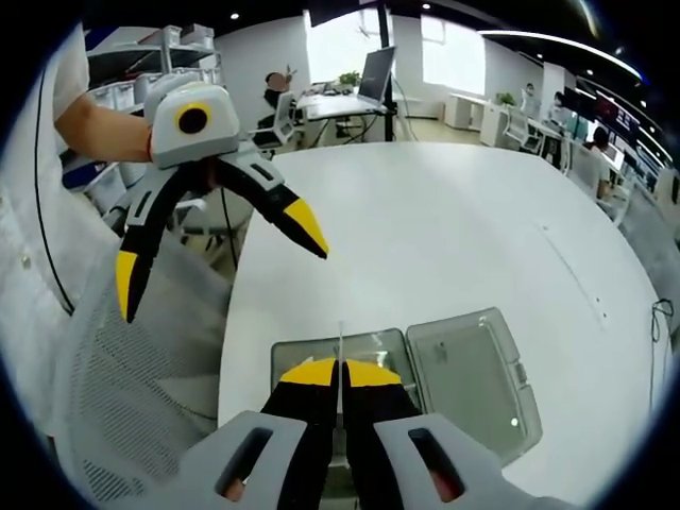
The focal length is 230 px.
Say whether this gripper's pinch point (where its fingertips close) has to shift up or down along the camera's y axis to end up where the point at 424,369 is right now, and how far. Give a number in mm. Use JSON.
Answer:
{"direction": "down", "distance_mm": 32}

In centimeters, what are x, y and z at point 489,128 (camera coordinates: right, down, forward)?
(233.4, -207.8, 251.1)

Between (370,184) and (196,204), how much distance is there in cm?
81.2

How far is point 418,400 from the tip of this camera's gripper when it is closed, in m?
0.078

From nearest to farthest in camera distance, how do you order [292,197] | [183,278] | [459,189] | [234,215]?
[292,197] < [183,278] < [459,189] < [234,215]

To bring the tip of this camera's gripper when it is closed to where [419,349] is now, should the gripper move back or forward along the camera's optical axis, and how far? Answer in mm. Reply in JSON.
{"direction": "forward", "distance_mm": 56}

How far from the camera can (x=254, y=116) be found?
3333mm

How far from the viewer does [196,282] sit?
0.794 feet

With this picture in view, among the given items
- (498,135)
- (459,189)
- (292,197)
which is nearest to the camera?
(292,197)

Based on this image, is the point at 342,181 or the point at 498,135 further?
the point at 498,135

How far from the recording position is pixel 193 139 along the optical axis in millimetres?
126

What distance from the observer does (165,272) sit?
0.204 m

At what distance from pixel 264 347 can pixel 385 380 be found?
0.181 metres

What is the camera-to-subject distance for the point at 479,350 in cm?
17.5

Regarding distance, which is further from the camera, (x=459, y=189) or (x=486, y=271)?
(x=459, y=189)

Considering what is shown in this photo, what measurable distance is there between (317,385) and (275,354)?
11.1cm

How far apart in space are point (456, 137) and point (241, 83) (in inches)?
152.96

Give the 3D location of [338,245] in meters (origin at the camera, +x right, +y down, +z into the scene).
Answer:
(-0.003, -0.020, 0.325)

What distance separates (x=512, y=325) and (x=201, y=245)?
1.859 metres

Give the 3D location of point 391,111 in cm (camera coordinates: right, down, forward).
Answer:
(19.3, -56.7, 70.5)

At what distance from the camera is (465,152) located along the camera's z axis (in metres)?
0.590

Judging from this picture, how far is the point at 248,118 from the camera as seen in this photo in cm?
333.5

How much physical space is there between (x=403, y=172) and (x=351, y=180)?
12.7cm

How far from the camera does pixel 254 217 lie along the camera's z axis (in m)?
0.399

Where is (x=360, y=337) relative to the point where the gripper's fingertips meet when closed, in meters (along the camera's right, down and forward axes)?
(0.013, 0.003, 0.056)

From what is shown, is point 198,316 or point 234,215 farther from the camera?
point 234,215

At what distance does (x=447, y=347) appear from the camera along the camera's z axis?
18.1 cm
